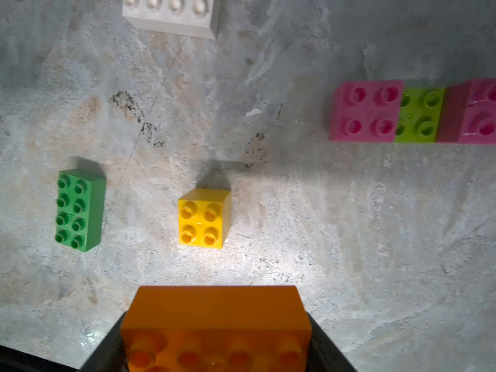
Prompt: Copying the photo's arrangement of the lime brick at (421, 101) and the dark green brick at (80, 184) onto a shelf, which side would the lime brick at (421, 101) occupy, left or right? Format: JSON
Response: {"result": "right"}

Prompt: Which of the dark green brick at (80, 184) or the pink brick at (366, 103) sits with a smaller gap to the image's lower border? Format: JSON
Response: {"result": "the dark green brick"}

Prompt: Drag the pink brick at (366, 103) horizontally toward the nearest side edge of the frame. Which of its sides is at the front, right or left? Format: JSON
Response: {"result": "right"}

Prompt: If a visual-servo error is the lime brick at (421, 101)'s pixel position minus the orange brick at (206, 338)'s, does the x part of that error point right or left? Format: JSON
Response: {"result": "right"}

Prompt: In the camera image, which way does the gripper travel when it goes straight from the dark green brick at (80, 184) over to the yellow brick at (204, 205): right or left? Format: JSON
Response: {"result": "right"}

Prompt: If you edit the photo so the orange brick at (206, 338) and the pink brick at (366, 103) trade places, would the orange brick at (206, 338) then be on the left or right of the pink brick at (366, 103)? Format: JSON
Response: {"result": "right"}

